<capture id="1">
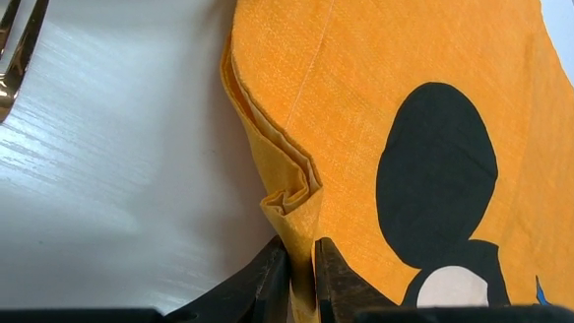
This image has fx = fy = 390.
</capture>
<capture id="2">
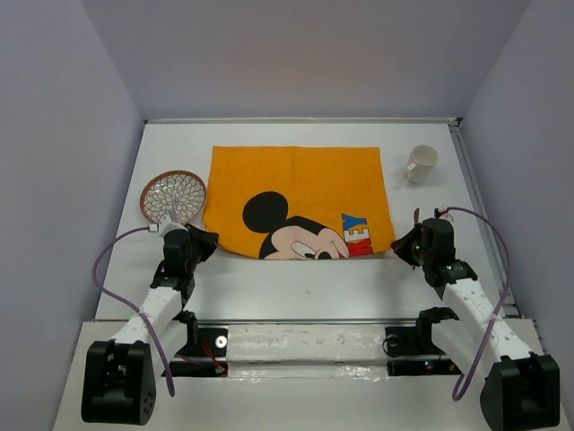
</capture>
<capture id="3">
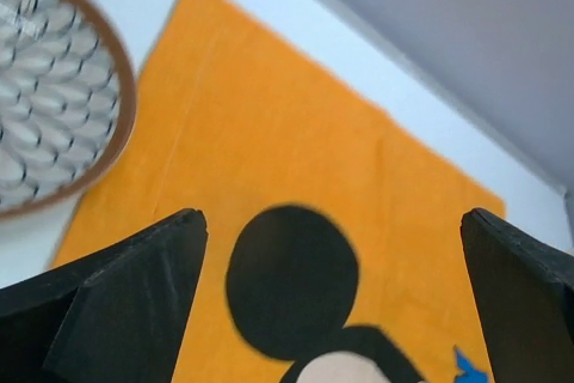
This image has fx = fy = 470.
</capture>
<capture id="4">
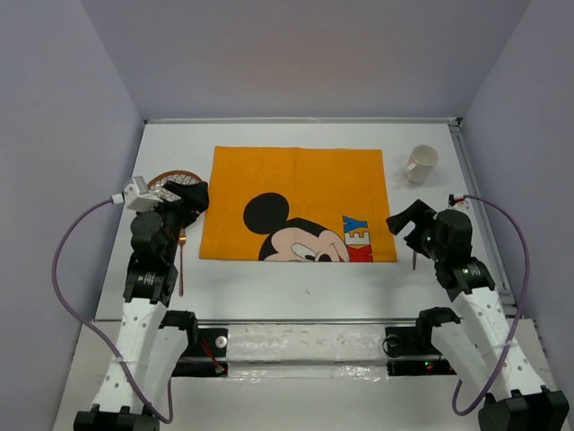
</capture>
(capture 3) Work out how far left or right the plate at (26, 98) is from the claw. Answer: Left 0.220 meters.
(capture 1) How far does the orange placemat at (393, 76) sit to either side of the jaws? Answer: Right 0.057 meters.
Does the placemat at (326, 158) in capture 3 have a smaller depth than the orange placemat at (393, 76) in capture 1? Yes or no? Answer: No.
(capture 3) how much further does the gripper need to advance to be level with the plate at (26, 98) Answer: 0.157 meters.
